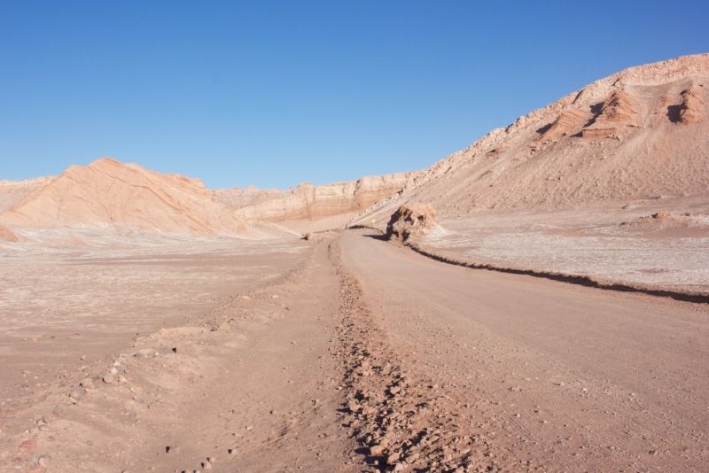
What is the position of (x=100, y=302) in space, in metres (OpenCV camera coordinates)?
(-6.30, 1.64, 11.76)

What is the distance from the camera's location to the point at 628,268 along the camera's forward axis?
15164mm

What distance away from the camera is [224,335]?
8.48 metres

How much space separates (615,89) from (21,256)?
72449 millimetres

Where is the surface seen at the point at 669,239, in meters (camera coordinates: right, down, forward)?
(15.41, 0.15, 23.19)

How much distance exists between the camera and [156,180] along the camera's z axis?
5091cm

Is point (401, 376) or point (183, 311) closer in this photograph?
point (401, 376)

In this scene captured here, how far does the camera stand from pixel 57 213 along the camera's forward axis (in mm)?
40625

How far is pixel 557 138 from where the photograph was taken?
225ft

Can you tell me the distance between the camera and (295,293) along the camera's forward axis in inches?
543

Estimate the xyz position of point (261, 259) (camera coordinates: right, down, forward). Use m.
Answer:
(-5.04, 1.28, 25.80)

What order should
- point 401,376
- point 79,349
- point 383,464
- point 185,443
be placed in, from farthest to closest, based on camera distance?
point 79,349 > point 401,376 > point 185,443 > point 383,464

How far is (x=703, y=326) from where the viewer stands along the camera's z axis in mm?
7988

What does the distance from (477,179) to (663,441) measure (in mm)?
69755

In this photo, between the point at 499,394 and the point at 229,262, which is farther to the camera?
the point at 229,262

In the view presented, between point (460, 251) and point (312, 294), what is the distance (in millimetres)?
14810

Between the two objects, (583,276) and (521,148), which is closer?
(583,276)

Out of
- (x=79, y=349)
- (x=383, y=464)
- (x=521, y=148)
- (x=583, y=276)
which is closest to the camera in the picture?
(x=383, y=464)

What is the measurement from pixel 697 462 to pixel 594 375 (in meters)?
2.12

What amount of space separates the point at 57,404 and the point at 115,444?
89 cm

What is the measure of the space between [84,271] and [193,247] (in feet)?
57.7

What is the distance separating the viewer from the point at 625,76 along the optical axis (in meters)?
76.8

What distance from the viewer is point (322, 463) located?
4.16m
